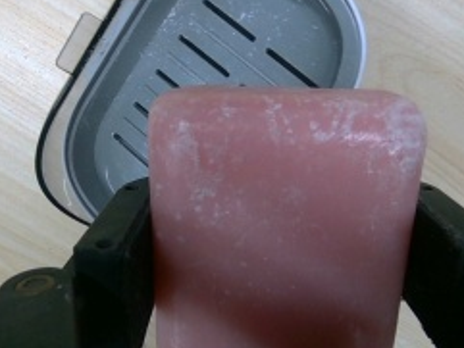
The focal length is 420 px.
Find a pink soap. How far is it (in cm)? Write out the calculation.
Pixel: (285, 166)
Endpoints: (156, 249), (407, 249)
Size in pixels = 407 − 156 = 251 px
Actual size ≈ 4.8 cm
Depth = focal length × actual size ÷ size in pixels = 420 × 4.8 ÷ 251 = 8.0 cm
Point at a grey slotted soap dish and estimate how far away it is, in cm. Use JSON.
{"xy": [233, 18], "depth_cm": 15.6}
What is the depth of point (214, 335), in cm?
8.4
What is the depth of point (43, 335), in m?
0.058
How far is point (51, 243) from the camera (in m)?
0.225
